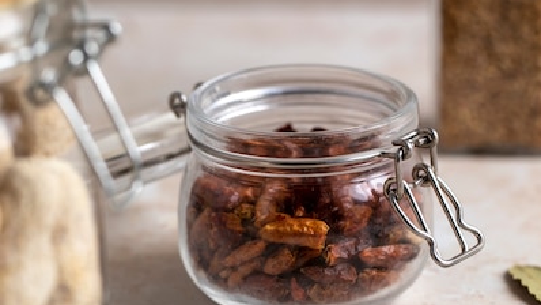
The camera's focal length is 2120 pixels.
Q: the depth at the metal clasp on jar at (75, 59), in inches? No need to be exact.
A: 20 inches
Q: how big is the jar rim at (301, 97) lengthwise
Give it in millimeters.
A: 67 millimeters
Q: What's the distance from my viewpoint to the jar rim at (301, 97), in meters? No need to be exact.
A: 0.63 meters
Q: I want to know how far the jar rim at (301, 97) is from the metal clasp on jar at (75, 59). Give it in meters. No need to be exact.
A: 0.14 meters
